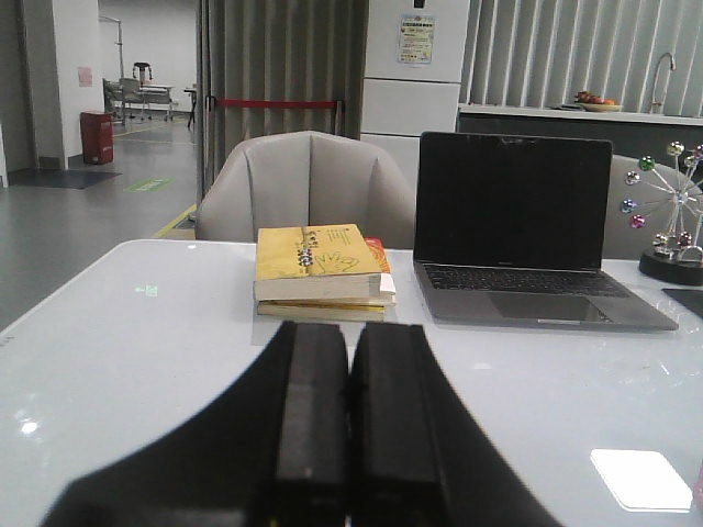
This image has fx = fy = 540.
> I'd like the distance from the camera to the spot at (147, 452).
Looks like 0.068m.
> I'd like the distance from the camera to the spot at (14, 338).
Looks like 0.574m.
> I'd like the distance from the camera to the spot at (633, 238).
Looks like 1.056m.
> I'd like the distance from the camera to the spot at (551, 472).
Looks like 0.411m.
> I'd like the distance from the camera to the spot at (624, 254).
Looks like 1.079m.
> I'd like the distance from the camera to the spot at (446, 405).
Looks like 0.087m.
